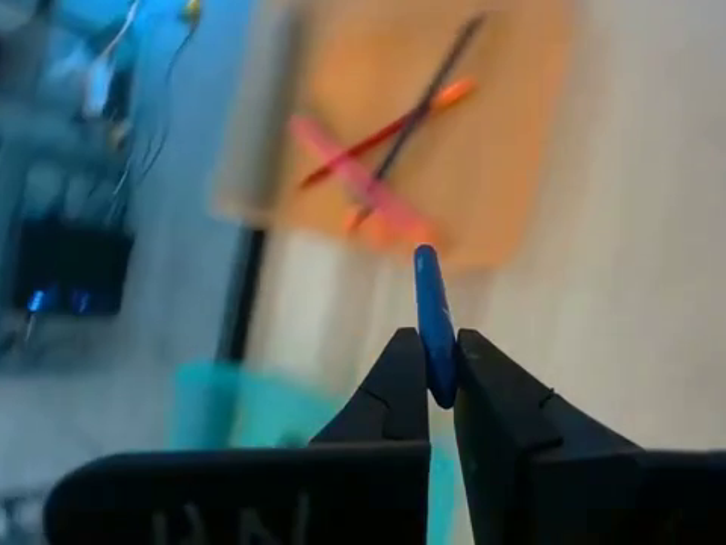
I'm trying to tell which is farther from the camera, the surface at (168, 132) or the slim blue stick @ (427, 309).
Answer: the surface at (168, 132)
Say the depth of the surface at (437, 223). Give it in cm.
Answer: approx. 33.9cm
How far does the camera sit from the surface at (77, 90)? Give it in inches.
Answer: approx. 119.6in
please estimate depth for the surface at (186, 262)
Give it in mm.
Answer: approx. 2275mm
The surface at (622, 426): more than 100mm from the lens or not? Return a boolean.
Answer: true
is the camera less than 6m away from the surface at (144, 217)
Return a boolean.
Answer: true
